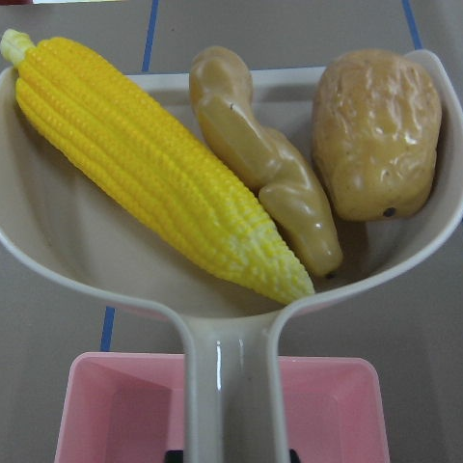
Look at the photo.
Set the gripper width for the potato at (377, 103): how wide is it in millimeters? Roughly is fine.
Maybe 48 mm.
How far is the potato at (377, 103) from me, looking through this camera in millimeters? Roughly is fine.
174 mm or so.
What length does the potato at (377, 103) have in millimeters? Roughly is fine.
It's about 71 mm long.
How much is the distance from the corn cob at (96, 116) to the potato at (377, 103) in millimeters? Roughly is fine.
Roughly 116 mm in a straight line.
